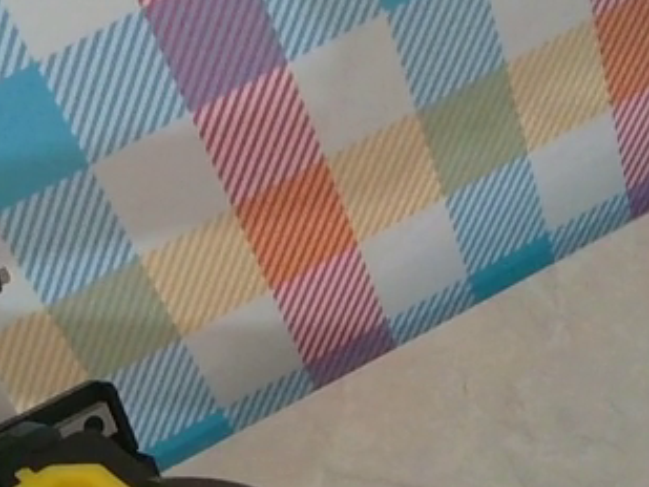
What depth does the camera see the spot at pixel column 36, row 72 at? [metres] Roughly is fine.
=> It's 0.58 metres away.
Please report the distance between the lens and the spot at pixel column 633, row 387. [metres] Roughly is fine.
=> The spot at pixel column 633, row 387 sits about 0.60 metres away.
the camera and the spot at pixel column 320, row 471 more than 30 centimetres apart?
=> Yes
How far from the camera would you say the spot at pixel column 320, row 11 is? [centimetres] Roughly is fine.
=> The camera is 65 centimetres from the spot at pixel column 320, row 11.
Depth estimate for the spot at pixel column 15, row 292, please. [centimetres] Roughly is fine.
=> Estimated at 63 centimetres.
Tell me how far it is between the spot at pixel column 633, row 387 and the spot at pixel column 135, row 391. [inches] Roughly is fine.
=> About 15 inches.
